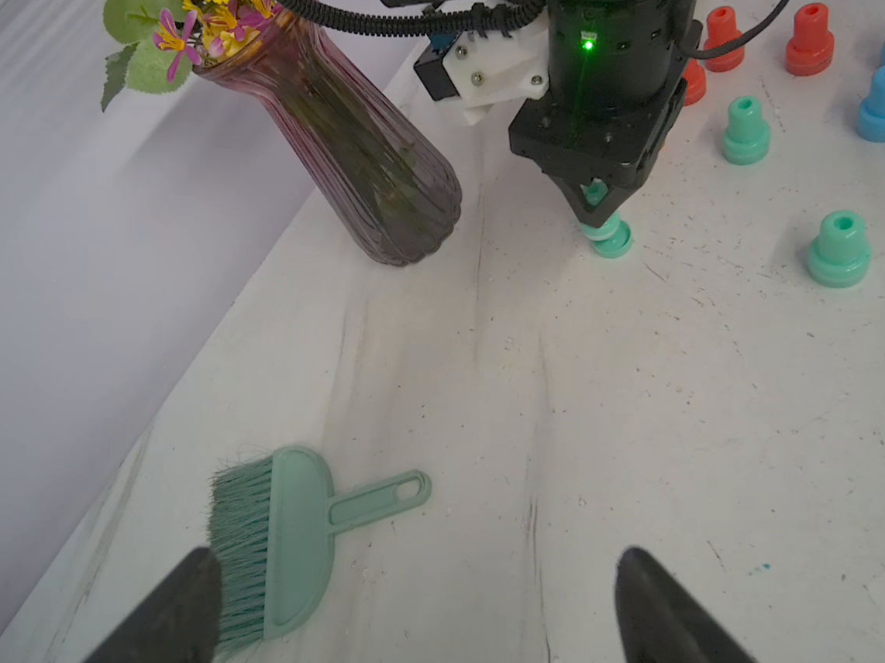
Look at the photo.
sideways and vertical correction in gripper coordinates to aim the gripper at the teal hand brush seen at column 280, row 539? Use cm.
10.3 cm to the left, 23.8 cm down
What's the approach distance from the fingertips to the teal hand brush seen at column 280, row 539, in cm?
19.6 cm
